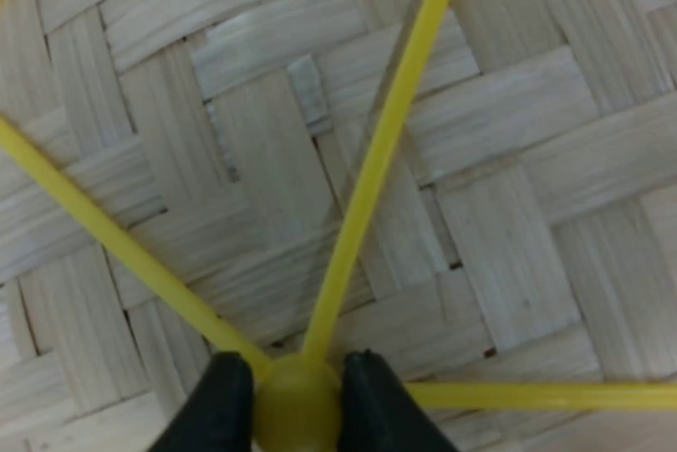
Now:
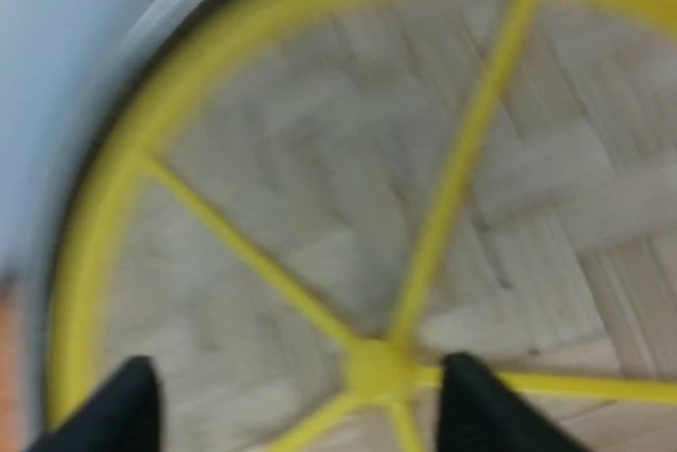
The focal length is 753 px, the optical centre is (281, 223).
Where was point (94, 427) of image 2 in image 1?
on the gripper
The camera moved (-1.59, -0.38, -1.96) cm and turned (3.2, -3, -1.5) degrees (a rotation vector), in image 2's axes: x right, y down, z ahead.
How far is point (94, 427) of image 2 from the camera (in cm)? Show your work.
Same point in image 1: it moves with the camera, so can't triangulate
Depth ≈ 9.0 cm
